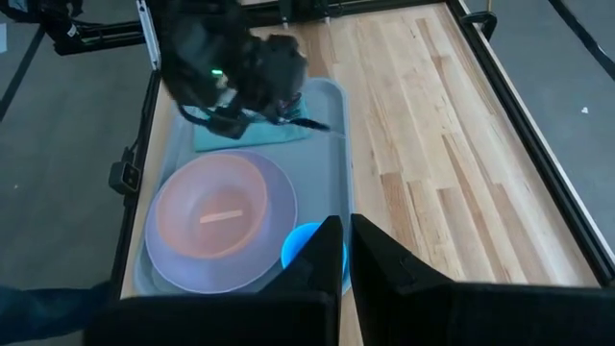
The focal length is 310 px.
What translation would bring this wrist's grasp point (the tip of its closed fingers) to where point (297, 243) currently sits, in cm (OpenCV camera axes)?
(-3.5, 7.7, 31.8)

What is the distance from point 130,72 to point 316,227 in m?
2.19

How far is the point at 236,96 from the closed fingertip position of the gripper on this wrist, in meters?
0.31

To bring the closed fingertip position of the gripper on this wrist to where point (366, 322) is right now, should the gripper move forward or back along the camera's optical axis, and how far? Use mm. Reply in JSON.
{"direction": "back", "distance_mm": 30}

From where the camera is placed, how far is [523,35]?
2.01m

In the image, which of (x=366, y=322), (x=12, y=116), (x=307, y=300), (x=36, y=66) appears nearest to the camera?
(x=307, y=300)

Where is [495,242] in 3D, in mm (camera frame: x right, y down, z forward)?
(285, 108, 485)

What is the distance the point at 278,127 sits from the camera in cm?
62.2

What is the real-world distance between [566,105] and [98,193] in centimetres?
257.6

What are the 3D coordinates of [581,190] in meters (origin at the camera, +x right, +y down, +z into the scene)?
(1.251, 0.076, 1.433)

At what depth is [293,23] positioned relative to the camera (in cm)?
80.6

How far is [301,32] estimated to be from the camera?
78.6 centimetres

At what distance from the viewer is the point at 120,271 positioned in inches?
19.45

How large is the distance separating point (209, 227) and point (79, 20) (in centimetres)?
72.6

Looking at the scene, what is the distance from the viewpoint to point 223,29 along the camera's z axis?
327 millimetres

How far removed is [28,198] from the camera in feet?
5.32

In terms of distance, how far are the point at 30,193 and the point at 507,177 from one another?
2.17 meters

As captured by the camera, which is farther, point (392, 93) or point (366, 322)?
point (392, 93)

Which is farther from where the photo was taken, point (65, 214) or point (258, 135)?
point (65, 214)

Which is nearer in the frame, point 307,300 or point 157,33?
point 307,300

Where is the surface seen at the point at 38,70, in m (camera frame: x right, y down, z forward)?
(-1.940, -0.730, 2.147)

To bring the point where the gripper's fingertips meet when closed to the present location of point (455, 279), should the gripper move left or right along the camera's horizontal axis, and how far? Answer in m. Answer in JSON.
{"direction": "right", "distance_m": 0.202}

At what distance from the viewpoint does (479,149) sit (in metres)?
0.57

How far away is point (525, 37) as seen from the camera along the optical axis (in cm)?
199.3

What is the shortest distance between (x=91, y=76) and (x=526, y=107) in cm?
248.9

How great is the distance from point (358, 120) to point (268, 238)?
300mm

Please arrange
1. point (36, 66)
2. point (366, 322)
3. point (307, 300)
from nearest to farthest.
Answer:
point (307, 300) < point (366, 322) < point (36, 66)
